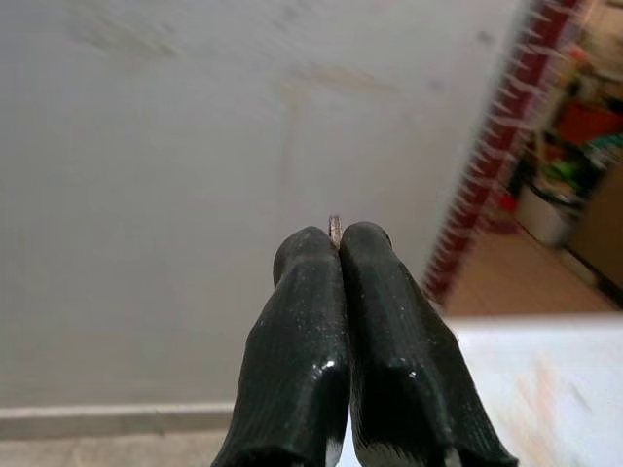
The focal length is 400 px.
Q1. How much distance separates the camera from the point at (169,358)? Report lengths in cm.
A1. Approx. 80.6 centimetres.

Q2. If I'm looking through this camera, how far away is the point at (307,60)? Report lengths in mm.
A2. Approx. 545 millimetres.

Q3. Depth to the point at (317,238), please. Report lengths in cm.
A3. Approx. 9.0 centimetres.

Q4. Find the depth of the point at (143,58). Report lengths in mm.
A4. Approx. 521 millimetres.

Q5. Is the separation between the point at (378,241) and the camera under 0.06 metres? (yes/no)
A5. No.

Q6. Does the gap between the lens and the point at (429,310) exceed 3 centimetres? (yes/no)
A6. Yes.

